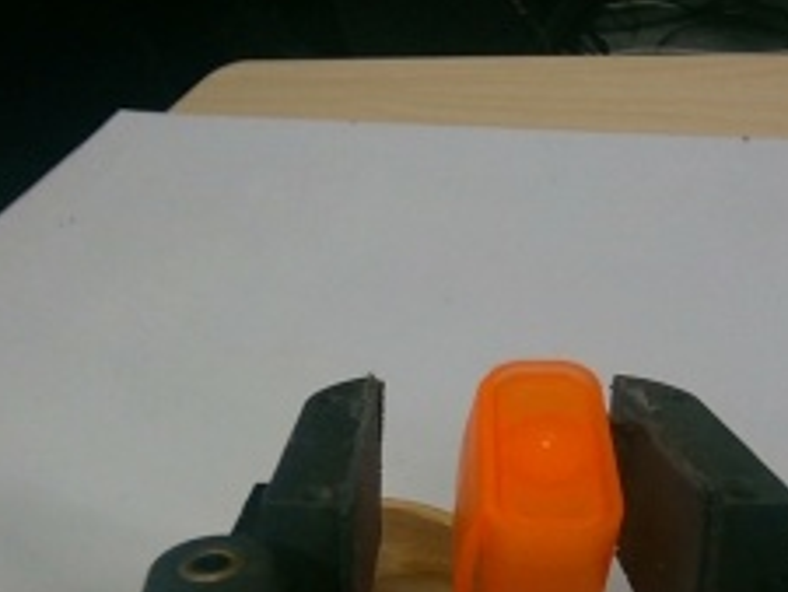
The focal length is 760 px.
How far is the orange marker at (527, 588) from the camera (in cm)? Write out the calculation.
Real size ≈ 1.3 cm
Endpoints: (457, 588), (604, 588)
Apparent size = 604 − 457 = 147 px
Depth = focal length × real size ÷ apparent size = 760 × 1.3 ÷ 147 = 6.7 cm
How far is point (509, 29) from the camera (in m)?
1.374
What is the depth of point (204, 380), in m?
0.300
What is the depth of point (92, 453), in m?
0.291
